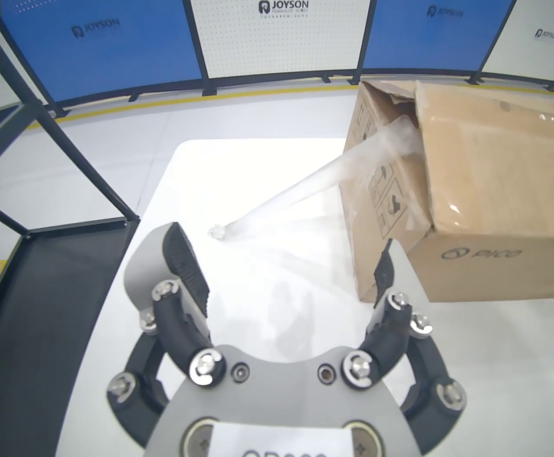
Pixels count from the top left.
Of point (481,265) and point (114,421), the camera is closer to point (481,265).
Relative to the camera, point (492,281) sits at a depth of 19.4 cm.
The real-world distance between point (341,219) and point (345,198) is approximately 3.4 cm.
